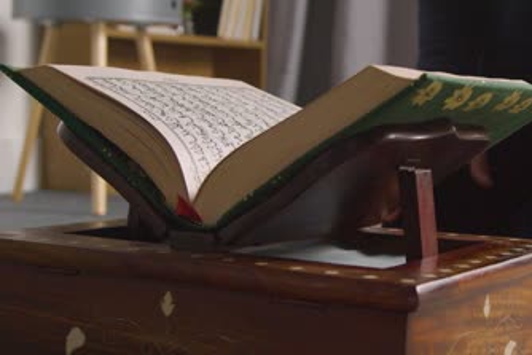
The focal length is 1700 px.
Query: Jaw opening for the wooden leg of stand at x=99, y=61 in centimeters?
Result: 3 centimeters
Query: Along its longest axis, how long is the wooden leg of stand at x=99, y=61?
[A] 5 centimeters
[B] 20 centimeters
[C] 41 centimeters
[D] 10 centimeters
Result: [C]
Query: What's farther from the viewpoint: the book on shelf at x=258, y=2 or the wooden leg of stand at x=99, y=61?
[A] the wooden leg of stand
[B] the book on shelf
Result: [B]
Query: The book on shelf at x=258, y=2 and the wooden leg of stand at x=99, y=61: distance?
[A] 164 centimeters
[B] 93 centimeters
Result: [B]
